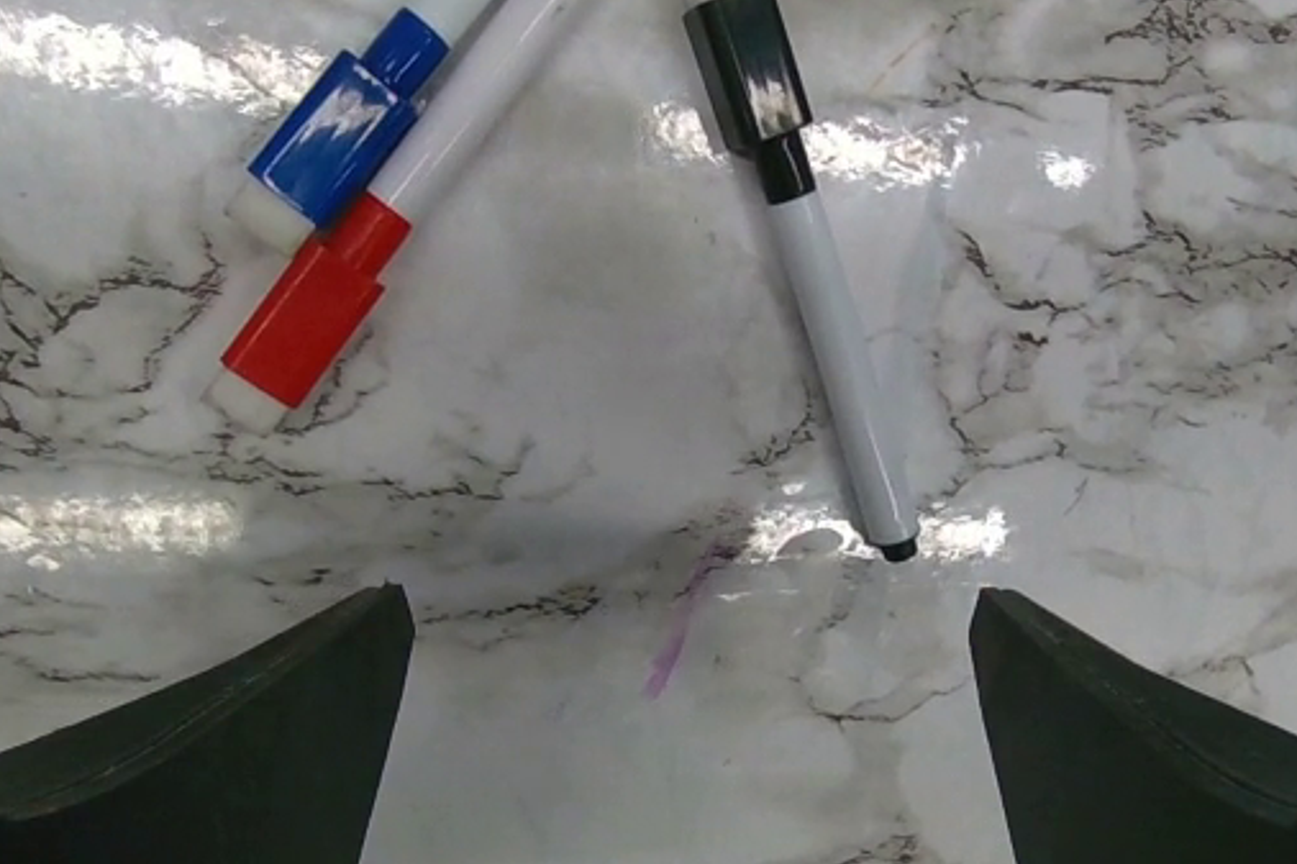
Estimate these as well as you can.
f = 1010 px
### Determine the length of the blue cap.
0.033 m

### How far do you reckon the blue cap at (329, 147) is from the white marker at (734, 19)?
0.065 m

